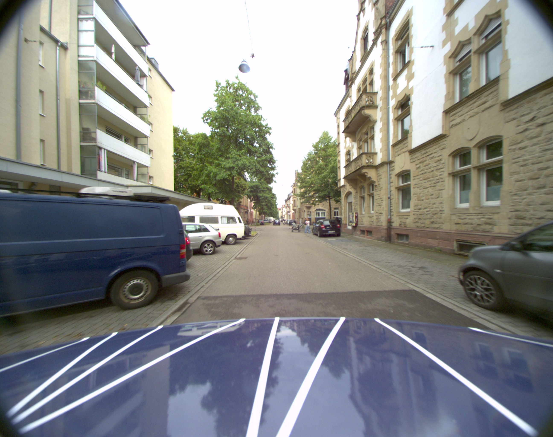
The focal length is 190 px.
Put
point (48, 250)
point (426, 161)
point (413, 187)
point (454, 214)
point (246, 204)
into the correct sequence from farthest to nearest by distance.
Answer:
point (246, 204), point (413, 187), point (426, 161), point (454, 214), point (48, 250)

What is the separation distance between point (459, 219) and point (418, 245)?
2.28 m

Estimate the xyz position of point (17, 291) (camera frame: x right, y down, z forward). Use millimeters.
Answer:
(-3392, 916, 2529)

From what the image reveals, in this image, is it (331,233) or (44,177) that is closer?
(44,177)

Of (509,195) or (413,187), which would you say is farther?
(413,187)

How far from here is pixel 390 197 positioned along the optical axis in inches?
428

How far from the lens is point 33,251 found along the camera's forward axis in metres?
2.66

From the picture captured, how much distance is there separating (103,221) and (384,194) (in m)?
12.1

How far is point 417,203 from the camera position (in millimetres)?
8880

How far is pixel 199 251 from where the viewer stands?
27.9 ft

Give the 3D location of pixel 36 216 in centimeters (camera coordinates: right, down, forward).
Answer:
(-339, -6, 274)

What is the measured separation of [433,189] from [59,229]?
10.9 m

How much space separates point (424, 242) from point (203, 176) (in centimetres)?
1689

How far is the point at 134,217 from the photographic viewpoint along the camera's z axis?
3426mm

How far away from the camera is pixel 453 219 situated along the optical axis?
7097 millimetres

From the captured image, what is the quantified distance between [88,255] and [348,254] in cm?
812

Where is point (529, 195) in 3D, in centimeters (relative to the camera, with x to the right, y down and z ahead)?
(635, -64, 490)

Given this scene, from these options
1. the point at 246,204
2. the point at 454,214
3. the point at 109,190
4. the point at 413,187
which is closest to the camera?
the point at 454,214

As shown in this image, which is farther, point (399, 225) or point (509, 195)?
point (399, 225)

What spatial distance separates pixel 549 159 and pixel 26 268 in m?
10.1

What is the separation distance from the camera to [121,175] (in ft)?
54.1

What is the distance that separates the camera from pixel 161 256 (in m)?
3.55

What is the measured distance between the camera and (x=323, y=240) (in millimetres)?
13578
